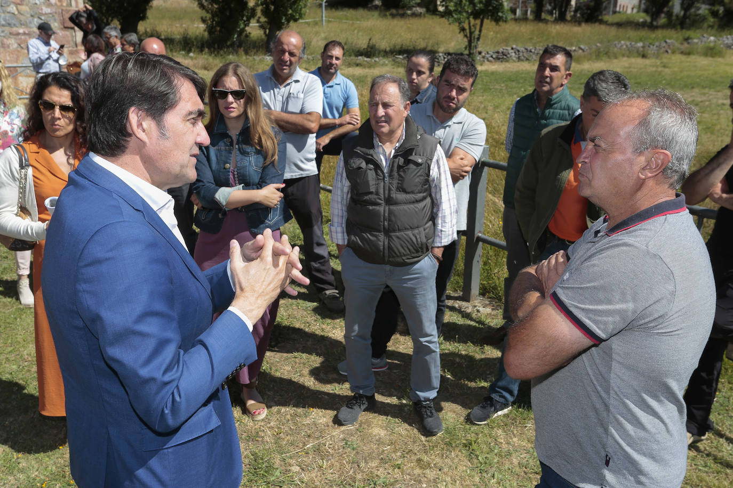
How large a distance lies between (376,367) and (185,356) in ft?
10.3

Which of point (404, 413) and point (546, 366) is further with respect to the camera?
point (404, 413)

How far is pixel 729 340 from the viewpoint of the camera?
11.2 feet

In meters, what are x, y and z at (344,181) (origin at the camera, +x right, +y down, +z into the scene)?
(-0.15, -0.42, 3.83)

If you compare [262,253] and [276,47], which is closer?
[262,253]

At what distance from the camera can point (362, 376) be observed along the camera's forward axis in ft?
13.3

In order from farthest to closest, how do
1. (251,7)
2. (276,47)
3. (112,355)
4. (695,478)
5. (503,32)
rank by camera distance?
(503,32), (251,7), (276,47), (695,478), (112,355)

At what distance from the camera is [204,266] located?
4059 mm

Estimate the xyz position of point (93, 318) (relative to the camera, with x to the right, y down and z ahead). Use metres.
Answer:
(-0.73, 0.20, 1.53)

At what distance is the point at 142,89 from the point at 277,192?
2.24m

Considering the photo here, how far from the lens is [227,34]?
30.3 metres

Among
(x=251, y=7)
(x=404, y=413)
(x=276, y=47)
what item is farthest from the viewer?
(x=251, y=7)

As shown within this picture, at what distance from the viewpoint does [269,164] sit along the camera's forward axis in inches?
157

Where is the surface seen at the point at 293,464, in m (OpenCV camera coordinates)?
(-0.47, 1.42, 3.66)

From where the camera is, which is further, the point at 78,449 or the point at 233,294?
the point at 233,294

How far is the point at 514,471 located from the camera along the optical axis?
3.60 m

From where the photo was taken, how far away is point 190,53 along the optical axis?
26906 mm

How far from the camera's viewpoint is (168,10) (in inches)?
1816

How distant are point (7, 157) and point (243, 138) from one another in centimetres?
145

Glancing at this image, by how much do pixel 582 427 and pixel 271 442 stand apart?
2463mm

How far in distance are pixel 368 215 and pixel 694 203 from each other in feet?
6.85

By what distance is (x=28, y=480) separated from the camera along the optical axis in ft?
11.5

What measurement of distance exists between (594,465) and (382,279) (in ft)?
6.57
